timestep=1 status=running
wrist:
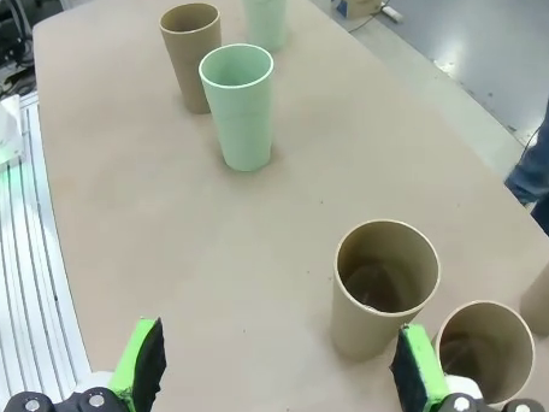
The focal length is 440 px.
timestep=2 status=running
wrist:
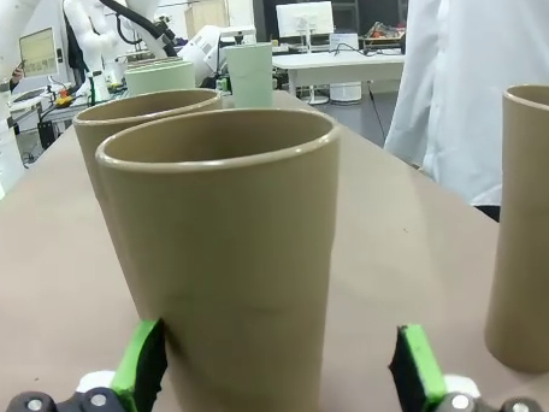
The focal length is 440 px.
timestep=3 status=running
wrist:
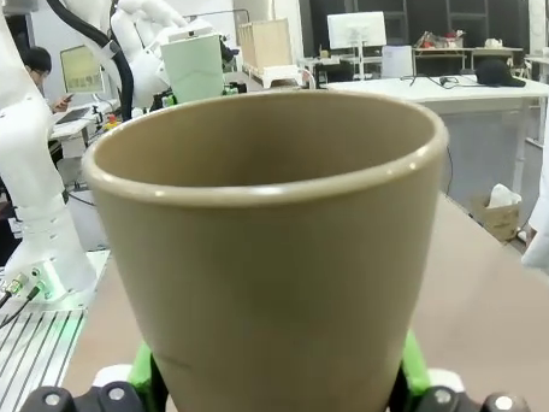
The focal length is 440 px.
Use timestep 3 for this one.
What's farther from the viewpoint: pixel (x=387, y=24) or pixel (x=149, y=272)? pixel (x=387, y=24)
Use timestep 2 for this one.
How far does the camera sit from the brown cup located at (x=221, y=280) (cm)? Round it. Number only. 13
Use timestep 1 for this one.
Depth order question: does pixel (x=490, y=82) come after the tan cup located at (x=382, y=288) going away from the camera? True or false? True
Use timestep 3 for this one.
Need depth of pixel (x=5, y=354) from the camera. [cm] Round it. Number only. 65
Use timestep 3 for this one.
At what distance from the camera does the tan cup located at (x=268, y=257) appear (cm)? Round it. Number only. 6
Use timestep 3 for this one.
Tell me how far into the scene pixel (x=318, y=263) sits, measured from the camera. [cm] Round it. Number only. 7
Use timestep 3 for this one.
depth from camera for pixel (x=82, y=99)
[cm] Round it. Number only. 309
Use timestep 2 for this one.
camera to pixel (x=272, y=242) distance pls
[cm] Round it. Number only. 12
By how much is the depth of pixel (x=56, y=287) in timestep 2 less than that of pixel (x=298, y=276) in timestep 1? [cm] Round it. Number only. 15
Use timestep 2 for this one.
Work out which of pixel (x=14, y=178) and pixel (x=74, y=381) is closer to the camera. pixel (x=74, y=381)
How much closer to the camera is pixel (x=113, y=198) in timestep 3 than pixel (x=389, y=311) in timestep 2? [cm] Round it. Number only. 24
